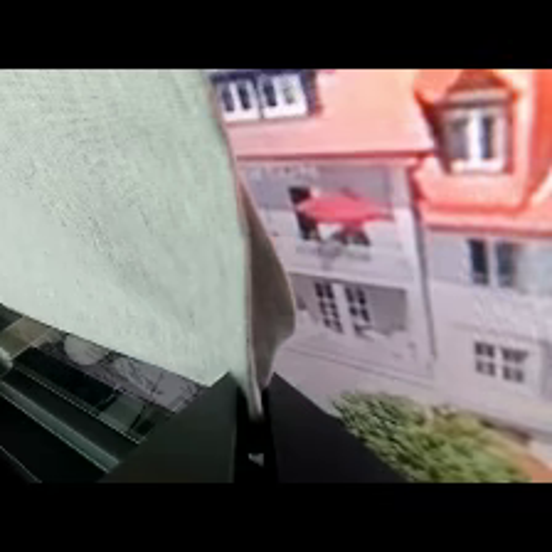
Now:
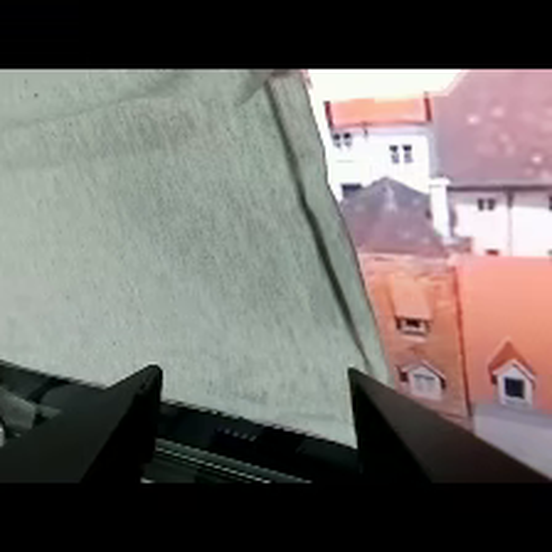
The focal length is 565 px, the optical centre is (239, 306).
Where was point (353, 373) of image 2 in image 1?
on the gripper
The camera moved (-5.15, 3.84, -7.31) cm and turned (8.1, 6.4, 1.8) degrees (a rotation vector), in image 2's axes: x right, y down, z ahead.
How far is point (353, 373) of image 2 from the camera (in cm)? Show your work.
Same point in image 1: it moves with the camera, so can't triangulate
Estimated depth ≈ 16.3 cm
